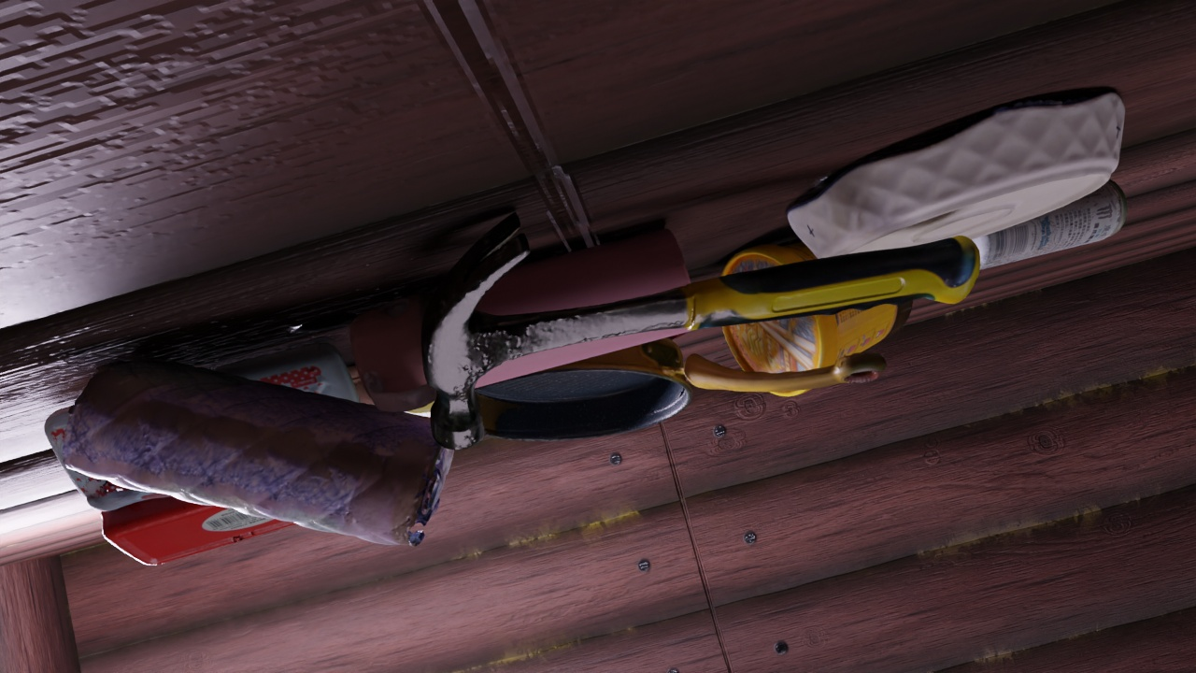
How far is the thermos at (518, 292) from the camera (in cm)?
50.7
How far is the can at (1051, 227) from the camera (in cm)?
73.8
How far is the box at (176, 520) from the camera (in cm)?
61.0
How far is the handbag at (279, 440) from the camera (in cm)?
50.3
